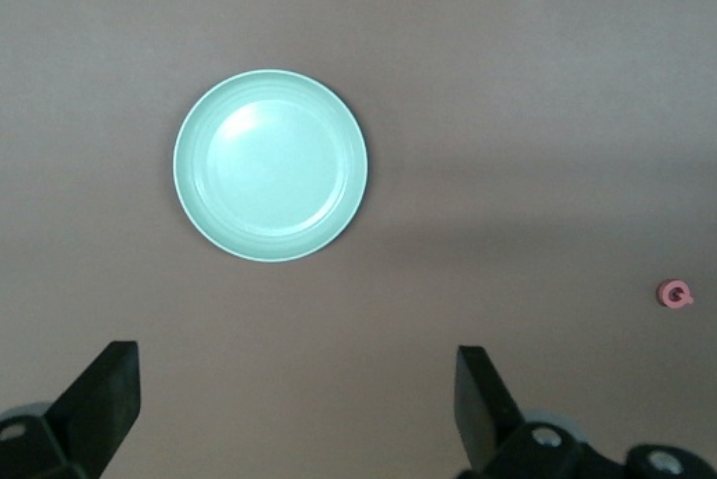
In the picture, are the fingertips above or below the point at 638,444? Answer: The fingertips appear above the point at 638,444 in the picture.
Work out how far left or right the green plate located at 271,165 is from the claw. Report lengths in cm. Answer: Something like 5.7 cm left.
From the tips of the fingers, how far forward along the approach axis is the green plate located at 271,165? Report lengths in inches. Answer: About 16.3 in.
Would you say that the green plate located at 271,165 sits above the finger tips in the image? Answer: Yes.
